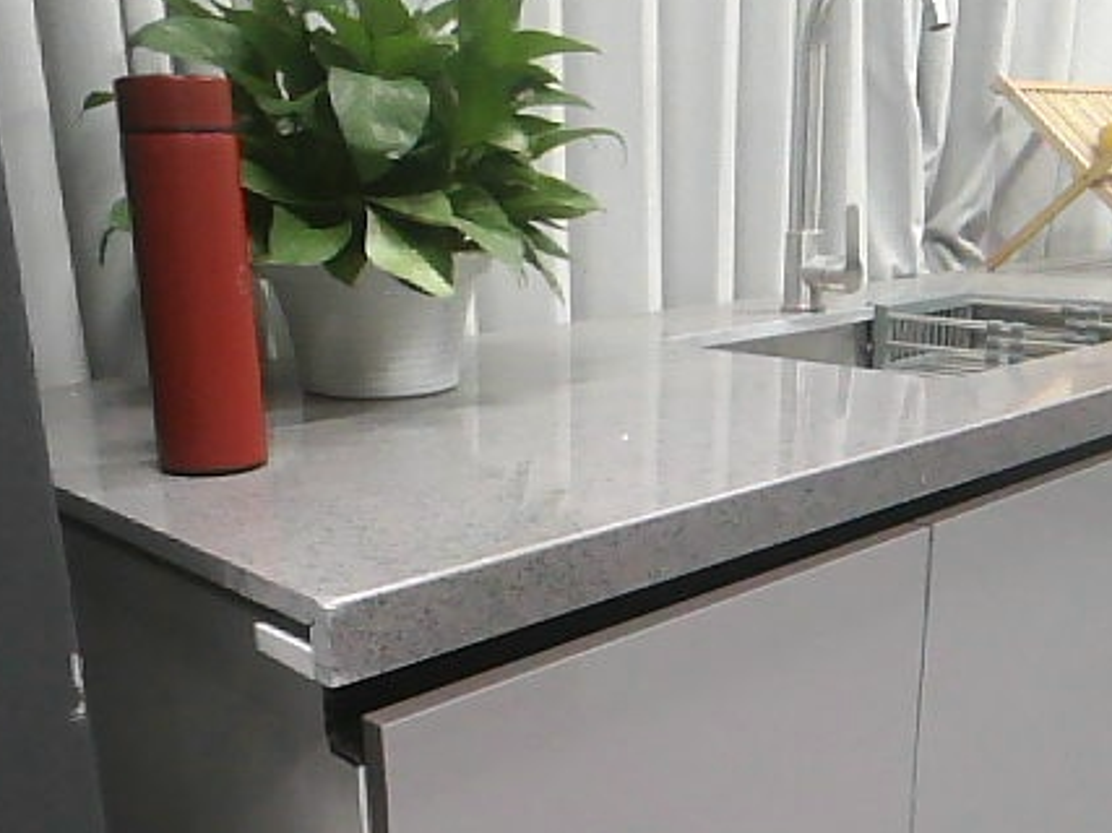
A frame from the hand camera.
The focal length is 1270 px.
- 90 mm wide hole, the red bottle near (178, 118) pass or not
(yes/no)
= Yes.
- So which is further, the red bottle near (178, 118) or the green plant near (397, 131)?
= green plant
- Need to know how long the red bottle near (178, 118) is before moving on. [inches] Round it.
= 9
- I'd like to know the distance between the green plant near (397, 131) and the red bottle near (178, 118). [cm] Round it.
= 19
